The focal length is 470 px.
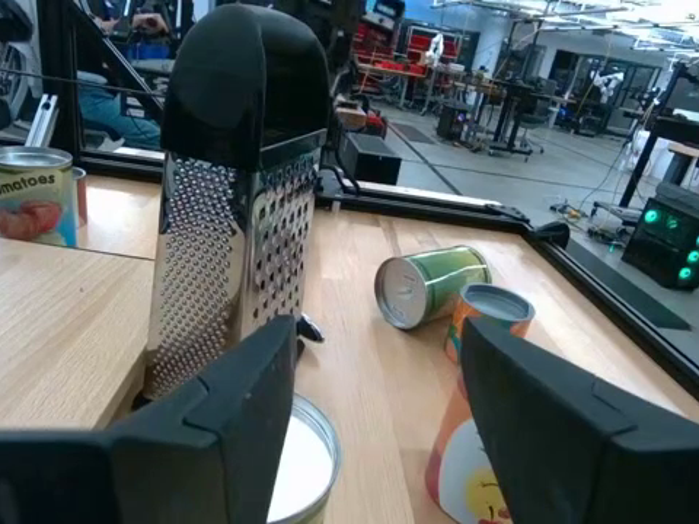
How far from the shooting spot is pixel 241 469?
2.57 inches

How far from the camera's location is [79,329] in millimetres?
288

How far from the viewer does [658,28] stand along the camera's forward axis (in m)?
4.42

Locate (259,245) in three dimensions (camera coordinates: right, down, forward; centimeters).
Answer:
(-4.9, -0.9, 25.3)

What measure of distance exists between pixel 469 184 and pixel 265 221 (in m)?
3.67

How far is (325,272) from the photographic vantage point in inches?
21.07

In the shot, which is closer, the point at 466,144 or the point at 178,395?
the point at 178,395

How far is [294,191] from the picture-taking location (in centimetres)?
29.1

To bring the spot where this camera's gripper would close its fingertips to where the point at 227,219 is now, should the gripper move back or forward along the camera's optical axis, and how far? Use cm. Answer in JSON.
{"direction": "forward", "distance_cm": 13.3}

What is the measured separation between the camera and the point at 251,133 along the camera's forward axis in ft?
0.73

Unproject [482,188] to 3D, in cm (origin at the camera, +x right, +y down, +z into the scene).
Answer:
(104.3, -57.8, 372.1)

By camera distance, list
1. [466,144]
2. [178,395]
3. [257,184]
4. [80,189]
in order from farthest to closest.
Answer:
[466,144] > [80,189] > [257,184] > [178,395]

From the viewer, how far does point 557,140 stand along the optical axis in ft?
17.05

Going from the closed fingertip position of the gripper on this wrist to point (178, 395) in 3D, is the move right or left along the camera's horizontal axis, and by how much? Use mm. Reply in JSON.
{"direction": "left", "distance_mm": 31}

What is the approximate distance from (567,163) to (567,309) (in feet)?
16.32

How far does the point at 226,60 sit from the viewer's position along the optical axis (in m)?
0.22

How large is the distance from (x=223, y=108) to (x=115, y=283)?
190 mm

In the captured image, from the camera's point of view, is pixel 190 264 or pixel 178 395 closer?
pixel 178 395

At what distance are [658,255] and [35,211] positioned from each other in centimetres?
405.0

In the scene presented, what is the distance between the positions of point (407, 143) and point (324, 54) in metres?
4.37

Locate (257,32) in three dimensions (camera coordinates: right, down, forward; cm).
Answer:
(-4.3, -10.6, 21.3)

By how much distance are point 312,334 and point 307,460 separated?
0.737ft

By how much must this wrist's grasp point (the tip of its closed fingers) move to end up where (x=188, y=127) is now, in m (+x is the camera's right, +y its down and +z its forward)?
(-0.087, -0.085, 0.120)

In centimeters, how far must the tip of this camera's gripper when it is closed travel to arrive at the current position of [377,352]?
30.3

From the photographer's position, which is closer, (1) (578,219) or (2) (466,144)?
(1) (578,219)

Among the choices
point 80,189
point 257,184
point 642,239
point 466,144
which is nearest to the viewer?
point 257,184

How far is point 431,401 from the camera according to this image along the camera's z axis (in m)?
0.36
